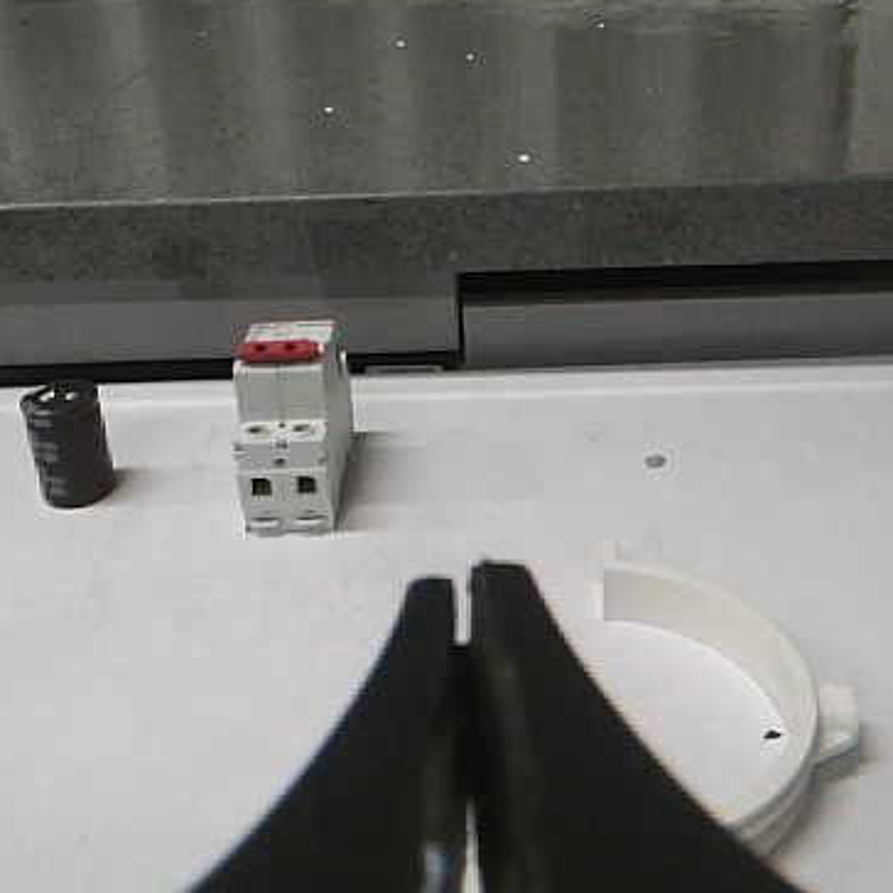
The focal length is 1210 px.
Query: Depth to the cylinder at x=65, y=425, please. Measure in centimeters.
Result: 48.6 cm
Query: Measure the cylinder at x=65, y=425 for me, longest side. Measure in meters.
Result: 0.053 m
